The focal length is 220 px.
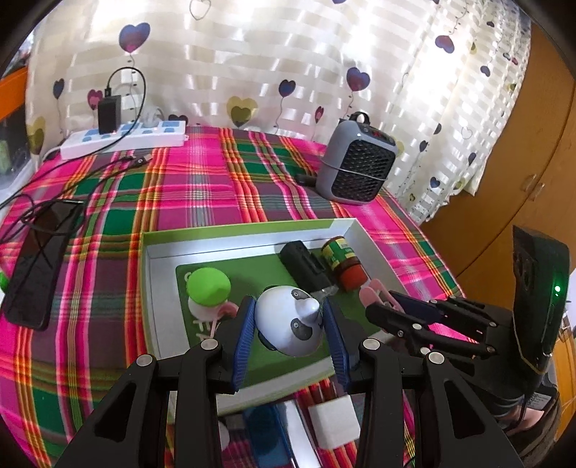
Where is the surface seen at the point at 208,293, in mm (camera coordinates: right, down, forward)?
(-56, 35, 148)

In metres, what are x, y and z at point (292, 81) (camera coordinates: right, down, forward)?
(0.010, -0.349, 0.383)

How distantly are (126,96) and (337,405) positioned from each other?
565 millimetres

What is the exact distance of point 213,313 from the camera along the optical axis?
0.154 metres

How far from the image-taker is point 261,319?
10.9cm

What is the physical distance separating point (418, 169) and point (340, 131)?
0.708 metres

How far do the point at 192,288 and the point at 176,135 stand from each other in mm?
294

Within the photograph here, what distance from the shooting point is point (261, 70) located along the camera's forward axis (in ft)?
1.130

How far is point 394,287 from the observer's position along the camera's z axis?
224 millimetres

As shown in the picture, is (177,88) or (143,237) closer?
(143,237)

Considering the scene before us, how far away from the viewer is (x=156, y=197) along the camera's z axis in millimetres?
230

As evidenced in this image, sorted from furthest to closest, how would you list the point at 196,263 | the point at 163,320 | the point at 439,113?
the point at 439,113 → the point at 196,263 → the point at 163,320

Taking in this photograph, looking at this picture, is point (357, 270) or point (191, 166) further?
point (191, 166)

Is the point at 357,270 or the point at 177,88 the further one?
the point at 177,88

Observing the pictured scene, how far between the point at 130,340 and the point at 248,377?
9.5cm

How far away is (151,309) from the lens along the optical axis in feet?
0.471

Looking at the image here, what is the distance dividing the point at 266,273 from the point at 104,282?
158 mm

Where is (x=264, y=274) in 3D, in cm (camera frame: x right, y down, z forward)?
(-2.2, 2.9, 21.1)

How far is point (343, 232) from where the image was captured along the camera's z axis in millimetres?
279

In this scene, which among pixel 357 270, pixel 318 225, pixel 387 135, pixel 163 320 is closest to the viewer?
pixel 163 320

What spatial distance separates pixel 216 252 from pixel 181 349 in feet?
0.325

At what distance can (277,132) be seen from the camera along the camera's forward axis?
1.598ft

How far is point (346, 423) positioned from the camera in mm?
120
